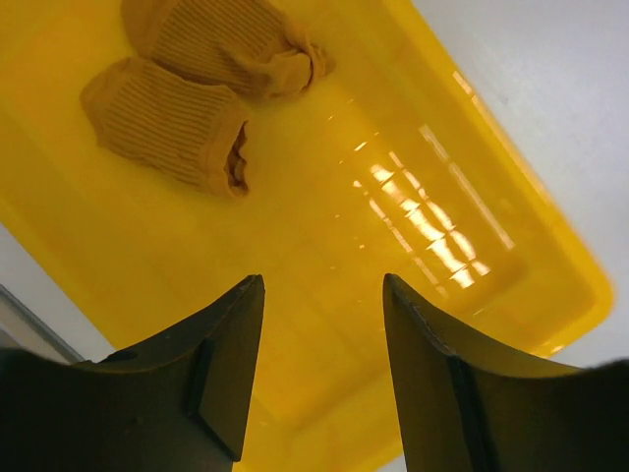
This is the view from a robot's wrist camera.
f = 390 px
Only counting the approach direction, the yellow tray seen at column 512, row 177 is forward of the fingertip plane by 7.5 centimeters.
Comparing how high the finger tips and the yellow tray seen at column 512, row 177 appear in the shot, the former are lower.
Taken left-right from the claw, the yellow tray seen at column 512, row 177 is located 10.1 centimeters to the right.
